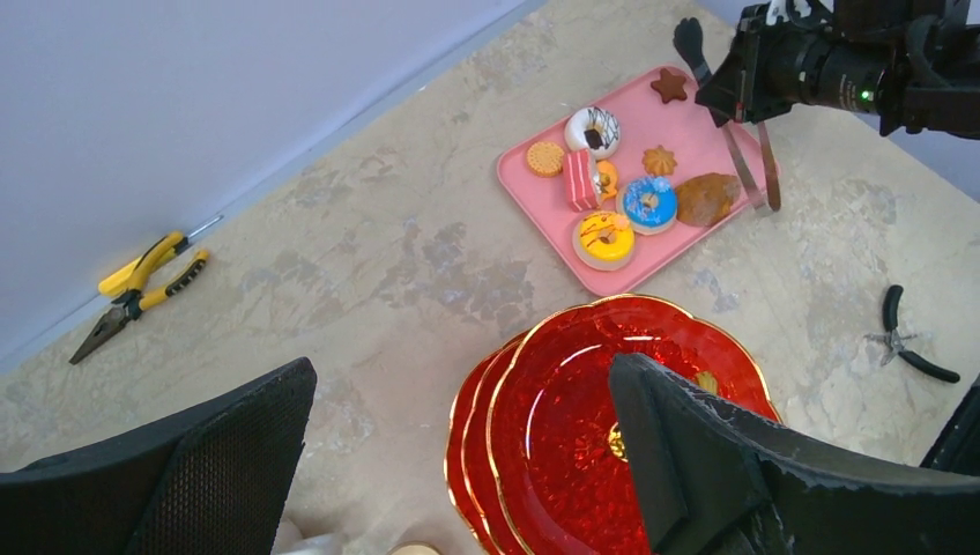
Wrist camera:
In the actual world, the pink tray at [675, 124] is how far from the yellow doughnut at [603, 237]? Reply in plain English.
Roughly 209mm.
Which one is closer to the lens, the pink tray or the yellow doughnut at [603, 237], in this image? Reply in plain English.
the yellow doughnut
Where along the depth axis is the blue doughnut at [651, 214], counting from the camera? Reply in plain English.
Roughly 557mm from the viewpoint.
